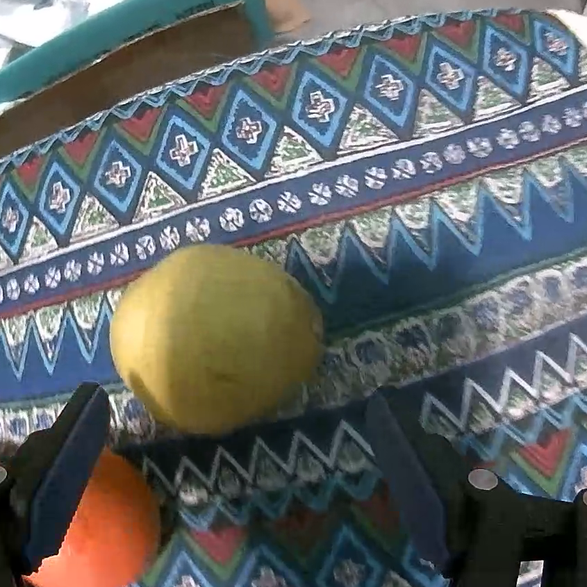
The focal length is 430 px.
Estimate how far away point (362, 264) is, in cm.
18.2
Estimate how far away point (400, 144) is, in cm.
18.7
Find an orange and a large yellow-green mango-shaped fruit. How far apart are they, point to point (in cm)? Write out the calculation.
Orange: pixel (110, 543), depth ≈ 12.5 cm
Large yellow-green mango-shaped fruit: pixel (214, 336), depth ≈ 12.8 cm
Offset in the image plane ≈ 8.4 cm
Depth offset = 12.8 - 12.5 = 0.3 cm
Total distance = √(offset in the image plane² + depth offset²) = √(8.4² + 0.3²) = 8.4 cm
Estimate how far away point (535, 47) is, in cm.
16.1
